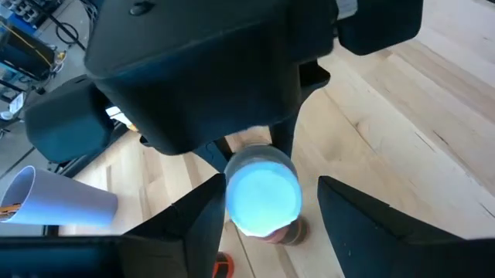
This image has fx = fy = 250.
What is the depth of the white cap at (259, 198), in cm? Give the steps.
True size ~ 2.6 cm
Edge pixels: (229, 214), (297, 180)
Apparent size = sqrt((297 - 229)**2 + (214 - 180)**2) = 76 px
Distance = focal length * true size / apparent size = 250 * 2.6 / 76 = 8.6 cm
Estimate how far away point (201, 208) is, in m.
0.074
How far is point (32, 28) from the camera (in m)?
4.086
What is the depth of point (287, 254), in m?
0.258
